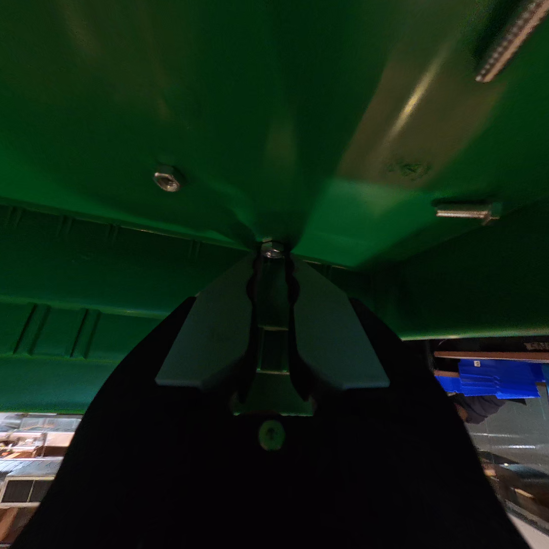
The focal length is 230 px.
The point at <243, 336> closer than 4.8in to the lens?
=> Yes.
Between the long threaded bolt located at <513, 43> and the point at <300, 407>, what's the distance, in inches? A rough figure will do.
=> Approx. 6in.
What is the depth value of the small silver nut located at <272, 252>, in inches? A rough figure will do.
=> Approx. 5in.
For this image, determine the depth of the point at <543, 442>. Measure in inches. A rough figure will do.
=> Approx. 111in.
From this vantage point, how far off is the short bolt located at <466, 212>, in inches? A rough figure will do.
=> Approx. 3in.
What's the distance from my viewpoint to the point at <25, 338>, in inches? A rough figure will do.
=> Approx. 4in.
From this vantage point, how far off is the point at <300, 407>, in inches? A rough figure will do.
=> Approx. 5in.
